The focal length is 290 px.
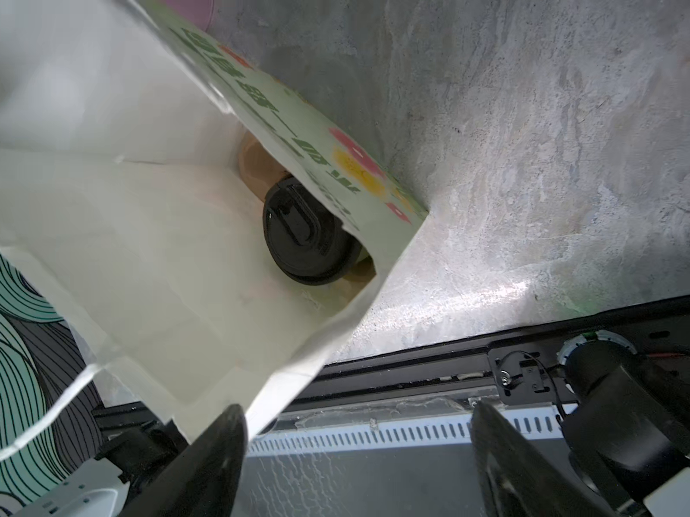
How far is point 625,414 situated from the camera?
18.2 cm

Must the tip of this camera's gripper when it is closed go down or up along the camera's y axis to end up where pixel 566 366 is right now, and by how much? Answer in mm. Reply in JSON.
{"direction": "down", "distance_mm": 49}

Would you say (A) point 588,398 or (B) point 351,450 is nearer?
(A) point 588,398

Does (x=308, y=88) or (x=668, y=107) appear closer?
(x=668, y=107)

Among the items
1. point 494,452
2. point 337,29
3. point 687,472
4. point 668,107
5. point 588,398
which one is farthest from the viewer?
point 337,29

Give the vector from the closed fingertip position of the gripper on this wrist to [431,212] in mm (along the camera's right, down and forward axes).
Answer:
(97, -99, 231)

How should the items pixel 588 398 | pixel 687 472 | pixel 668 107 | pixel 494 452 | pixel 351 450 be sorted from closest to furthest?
1. pixel 494 452
2. pixel 687 472
3. pixel 588 398
4. pixel 668 107
5. pixel 351 450

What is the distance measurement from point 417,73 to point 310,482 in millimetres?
567

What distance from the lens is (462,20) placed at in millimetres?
278

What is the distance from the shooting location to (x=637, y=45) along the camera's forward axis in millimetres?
236

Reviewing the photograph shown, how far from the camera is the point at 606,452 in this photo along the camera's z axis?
0.600 ft

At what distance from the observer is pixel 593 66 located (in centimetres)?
24.9

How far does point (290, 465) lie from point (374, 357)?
25.1 centimetres

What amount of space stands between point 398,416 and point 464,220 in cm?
25.7

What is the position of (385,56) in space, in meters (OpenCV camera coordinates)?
(0.045, -0.204, 0.309)

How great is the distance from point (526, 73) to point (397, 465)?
47.4 cm

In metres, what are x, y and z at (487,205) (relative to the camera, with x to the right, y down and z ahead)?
(0.154, -0.053, 0.304)

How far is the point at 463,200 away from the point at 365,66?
0.176 meters

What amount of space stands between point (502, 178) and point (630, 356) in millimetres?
210

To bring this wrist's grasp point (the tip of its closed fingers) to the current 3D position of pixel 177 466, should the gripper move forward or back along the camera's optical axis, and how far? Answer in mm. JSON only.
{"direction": "back", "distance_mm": 27}

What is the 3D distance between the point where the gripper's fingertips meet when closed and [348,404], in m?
0.356

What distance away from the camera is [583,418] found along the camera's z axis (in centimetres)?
20.2

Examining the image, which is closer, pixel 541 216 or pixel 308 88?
pixel 541 216

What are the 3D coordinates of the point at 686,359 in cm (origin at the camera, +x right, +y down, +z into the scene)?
(32.9, 9.1, 26.5)

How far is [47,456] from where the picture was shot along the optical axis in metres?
0.599

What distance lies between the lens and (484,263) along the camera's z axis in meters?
0.317

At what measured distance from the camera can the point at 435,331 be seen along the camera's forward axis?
1.162 ft
